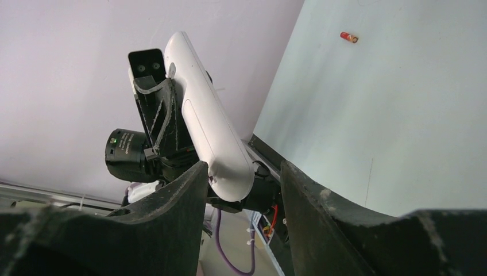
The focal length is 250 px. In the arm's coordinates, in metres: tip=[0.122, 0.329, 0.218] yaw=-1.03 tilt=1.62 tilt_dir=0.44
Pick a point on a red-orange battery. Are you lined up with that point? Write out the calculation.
Red-orange battery: pixel (346, 35)
Spot straight below the gripper: (244, 167)
Gap right in the image ~ 0.026 m
Gap up in the image ~ 0.332 m
Image right, in the arm's axes = (cos(yaw), sin(yaw)) = (cos(-1.03), sin(-1.03)) = (0.515, -0.857)
Image up, in the arm's axes = (-sin(yaw), cos(yaw)) = (0.857, 0.515)
Move = gap right * image right + gap up * image up = 0.026 * (0.515, -0.857) + 0.332 * (0.857, 0.515) = (0.298, 0.149) m
Goal = tip + move = (0.122, 0.329) + (0.298, 0.149) = (0.420, 0.478) m
Distance to move = sqrt(0.298**2 + 0.149**2) = 0.333 m
Lined up (within 0.02 m)? 0.333 >= 0.02, so no
